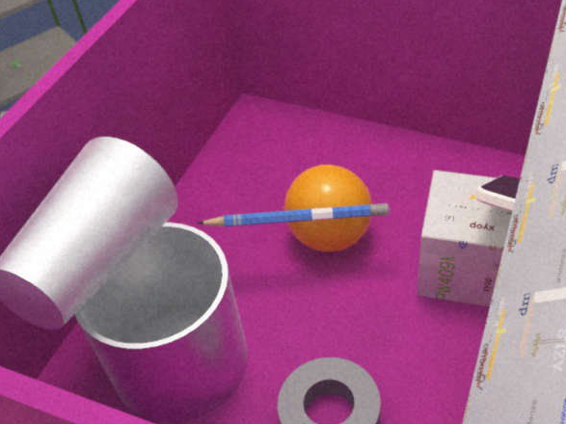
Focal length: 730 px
how far away is the mug at [163, 310] from the camera in this shot
(Unit: centimetres) Number only.
Answer:
52.9
How far away does the pencil at [299, 215] sit from the point where this was shot? (Unit: centimetres) Number only.
Answer:
50.2
Going by depth from the camera, is the cup at [83, 232] the nearer one relative to pixel [459, 233]? Yes or no?
Answer:
yes
Measure the pencil at [299, 215] to the mug at [163, 310], straight line. (Unit: centimetres) Number only.
Answer:
12.2
In terms of depth, which comes first from the camera: pixel [4, 358] or pixel [23, 283]?
Answer:
pixel [23, 283]
Is pixel [245, 420] further away from the camera than pixel [141, 145]? Yes or no?
Answer:
no
How far away from the viewer does pixel [436, 229] sit? (Unit: centimetres) Number only.
Answer:
47.3
